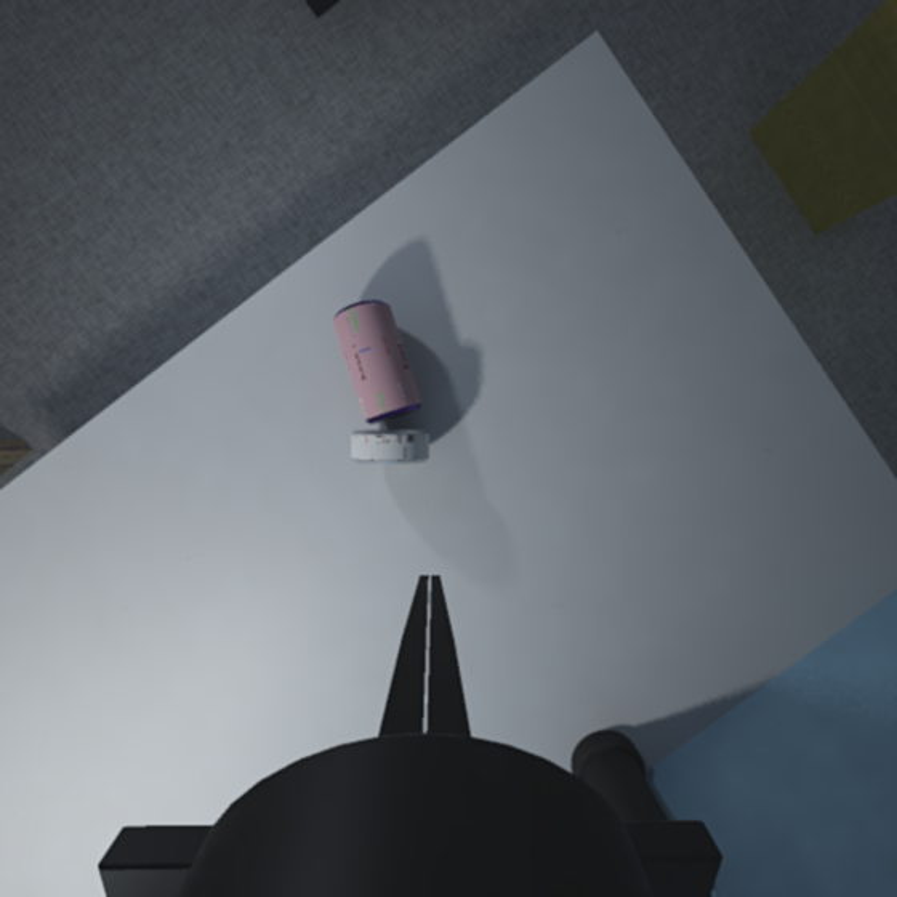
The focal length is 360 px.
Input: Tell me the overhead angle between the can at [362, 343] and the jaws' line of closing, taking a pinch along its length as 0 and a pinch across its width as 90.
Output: 70 degrees.
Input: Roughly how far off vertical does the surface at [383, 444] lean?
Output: 87 degrees.
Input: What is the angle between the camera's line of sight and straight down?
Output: 3 degrees.
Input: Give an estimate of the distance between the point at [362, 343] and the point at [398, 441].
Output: 108 mm.
